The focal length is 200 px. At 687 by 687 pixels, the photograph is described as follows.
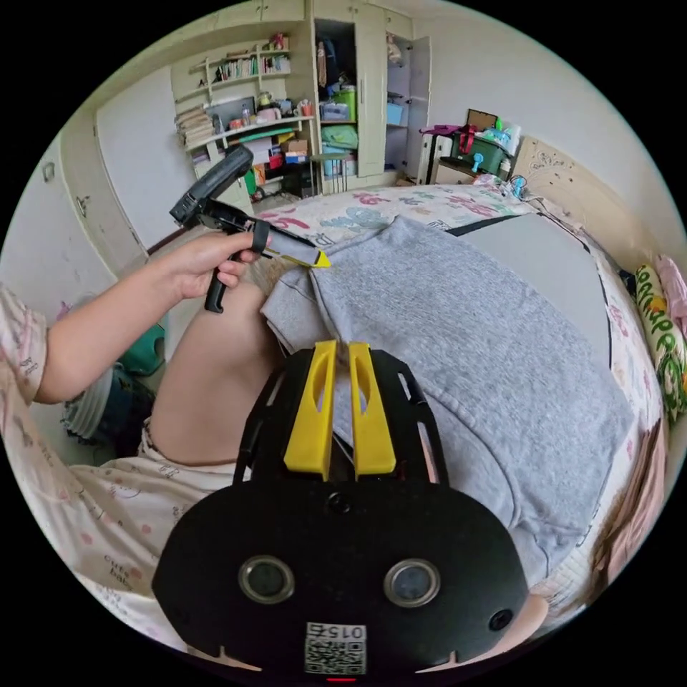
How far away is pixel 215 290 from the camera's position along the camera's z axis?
21.8cm

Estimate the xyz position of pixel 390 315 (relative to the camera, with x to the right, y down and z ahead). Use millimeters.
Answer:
(57, -44, 242)

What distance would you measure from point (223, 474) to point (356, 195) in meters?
0.81

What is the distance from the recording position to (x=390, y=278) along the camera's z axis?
0.28m

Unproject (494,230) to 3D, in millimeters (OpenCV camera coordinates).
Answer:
(448, -356, 436)

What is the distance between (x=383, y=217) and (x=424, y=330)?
0.41m

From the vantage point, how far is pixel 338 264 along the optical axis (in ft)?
1.02

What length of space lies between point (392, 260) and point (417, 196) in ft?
1.85

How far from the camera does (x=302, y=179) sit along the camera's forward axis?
161.4 cm

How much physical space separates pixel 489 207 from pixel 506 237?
0.40 meters

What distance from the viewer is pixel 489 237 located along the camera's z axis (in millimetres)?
402

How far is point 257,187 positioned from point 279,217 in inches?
90.82

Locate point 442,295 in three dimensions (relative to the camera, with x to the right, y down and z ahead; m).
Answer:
(0.141, -0.078, 0.261)

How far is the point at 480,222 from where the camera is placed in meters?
0.47

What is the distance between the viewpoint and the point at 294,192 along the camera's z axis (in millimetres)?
1843

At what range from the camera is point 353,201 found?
0.54 metres

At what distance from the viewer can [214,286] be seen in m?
0.22

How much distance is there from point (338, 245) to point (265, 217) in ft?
1.01
